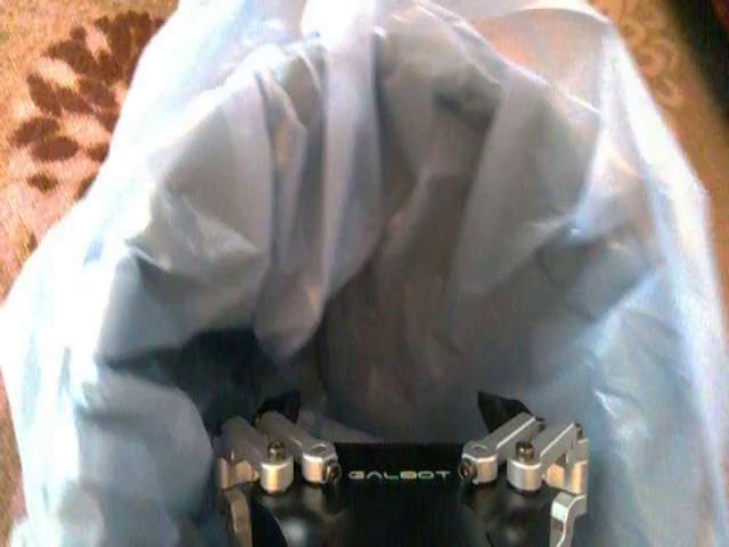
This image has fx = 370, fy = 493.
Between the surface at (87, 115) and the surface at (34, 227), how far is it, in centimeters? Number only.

8.4

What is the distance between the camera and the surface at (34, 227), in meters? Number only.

0.309

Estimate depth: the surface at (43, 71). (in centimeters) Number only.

32.4

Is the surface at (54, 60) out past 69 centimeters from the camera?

Nope

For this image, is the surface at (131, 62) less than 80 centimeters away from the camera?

Yep

